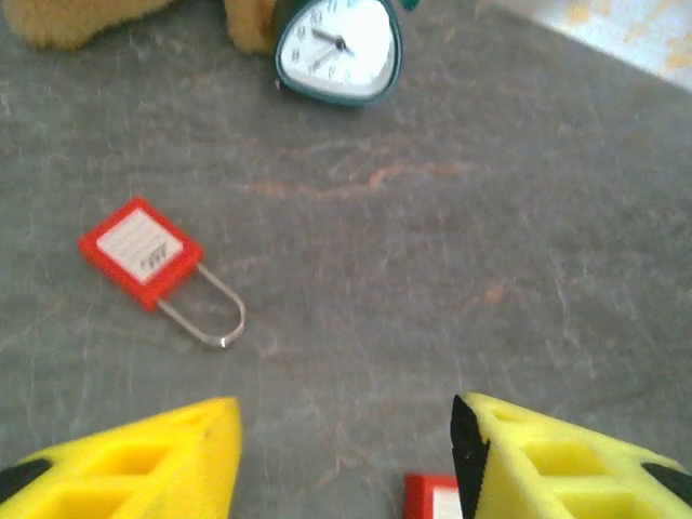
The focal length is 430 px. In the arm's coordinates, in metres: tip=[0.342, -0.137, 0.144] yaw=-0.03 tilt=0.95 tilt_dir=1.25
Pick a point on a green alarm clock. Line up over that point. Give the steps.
Green alarm clock: pixel (340, 48)
Spot straight below the gripper: (251, 441)
Error right in the picture ≈ 0.031 m
Error up in the picture ≈ 0.236 m
Picture right, in the arm's axes = (cos(yaw), sin(yaw)) = (cos(-0.03), sin(-0.03)) = (1.000, -0.030)
Picture up, in the arm's axes = (-sin(yaw), cos(yaw)) = (0.030, 1.000)
Move = error right · picture right + error up · picture up = 0.031 · (1.000, -0.030) + 0.236 · (0.030, 1.000) = (0.038, 0.235) m
New position = tip + move = (0.342, -0.137) + (0.038, 0.235) = (0.380, 0.098) m
Length of the move = √(0.038² + 0.235²) = 0.238 m
Lined up already (within 0.02 m)? 0.238 ≥ 0.02, so no
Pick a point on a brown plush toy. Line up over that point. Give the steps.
Brown plush toy: pixel (51, 24)
Spot straight below the gripper: (251, 441)
Error right in the picture ≈ -0.134 m
Error up in the picture ≈ 0.216 m
Picture right, in the arm's axes = (cos(yaw), sin(yaw)) = (cos(-0.03), sin(-0.03)) = (1.000, -0.030)
Picture up, in the arm's axes = (-sin(yaw), cos(yaw)) = (0.030, 1.000)
Move = error right · picture right + error up · picture up = -0.134 · (1.000, -0.030) + 0.216 · (0.030, 1.000) = (-0.128, 0.220) m
New position = tip + move = (0.342, -0.137) + (-0.128, 0.220) = (0.214, 0.083) m
Length of the move = √((-0.128)² + 0.220²) = 0.255 m
Lined up already (within 0.02 m)? 0.255 ≥ 0.02, so no
